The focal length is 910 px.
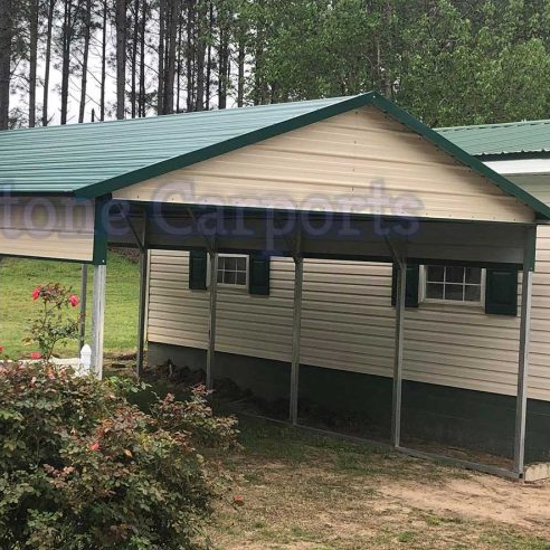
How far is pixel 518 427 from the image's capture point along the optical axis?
9.08 metres

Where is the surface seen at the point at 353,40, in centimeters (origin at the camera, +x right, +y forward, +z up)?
(232, 2657, 689)

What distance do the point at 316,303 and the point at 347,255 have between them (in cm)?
176

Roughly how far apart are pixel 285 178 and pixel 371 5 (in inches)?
879

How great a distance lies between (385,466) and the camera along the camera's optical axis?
9367 mm

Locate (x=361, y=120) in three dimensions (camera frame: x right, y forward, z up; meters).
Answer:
(0.74, 7.77, 1.33)

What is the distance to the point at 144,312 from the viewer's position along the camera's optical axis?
1467 cm

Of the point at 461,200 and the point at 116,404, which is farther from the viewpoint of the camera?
the point at 461,200

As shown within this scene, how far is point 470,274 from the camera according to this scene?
1075cm

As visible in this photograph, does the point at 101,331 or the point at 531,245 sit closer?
the point at 101,331

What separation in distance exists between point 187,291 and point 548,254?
22.0 feet

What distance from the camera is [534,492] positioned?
28.4ft

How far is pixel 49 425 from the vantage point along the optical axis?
4476mm

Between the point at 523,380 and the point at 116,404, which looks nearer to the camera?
the point at 116,404

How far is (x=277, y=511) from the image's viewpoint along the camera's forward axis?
753 centimetres

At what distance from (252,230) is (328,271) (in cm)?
140

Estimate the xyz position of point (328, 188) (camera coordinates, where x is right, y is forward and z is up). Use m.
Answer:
(0.45, 7.65, 0.73)

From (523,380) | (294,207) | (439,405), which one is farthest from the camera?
(439,405)

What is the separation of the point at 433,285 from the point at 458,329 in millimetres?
712

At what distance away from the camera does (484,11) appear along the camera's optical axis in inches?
1101

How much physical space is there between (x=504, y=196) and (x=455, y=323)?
8.52 ft

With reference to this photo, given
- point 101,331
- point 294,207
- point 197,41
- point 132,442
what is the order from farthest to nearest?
point 197,41, point 294,207, point 101,331, point 132,442

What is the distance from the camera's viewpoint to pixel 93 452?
4292mm
